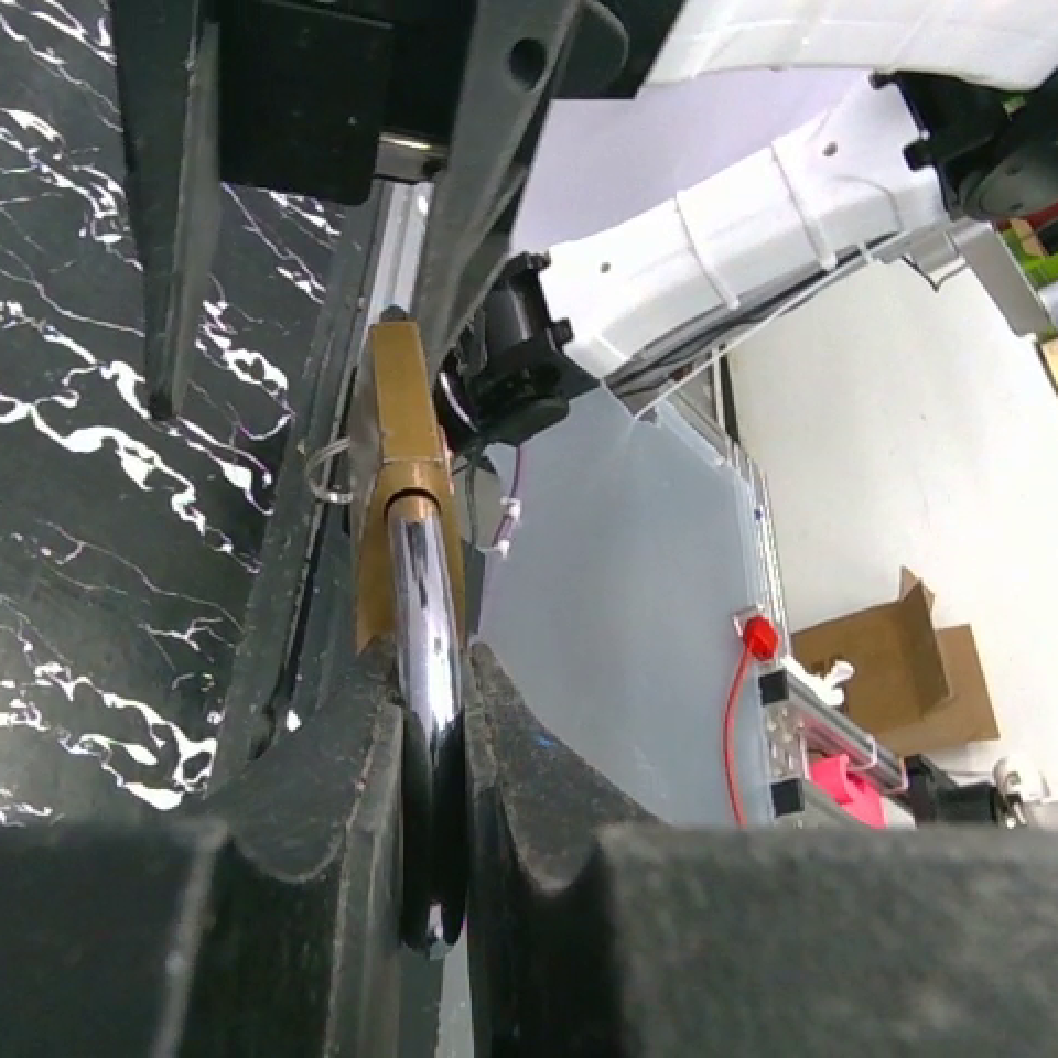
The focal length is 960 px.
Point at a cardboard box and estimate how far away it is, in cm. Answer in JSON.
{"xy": [915, 693], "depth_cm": 208.3}
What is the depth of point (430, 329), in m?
0.192
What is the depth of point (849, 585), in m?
2.563
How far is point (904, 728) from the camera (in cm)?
206.6
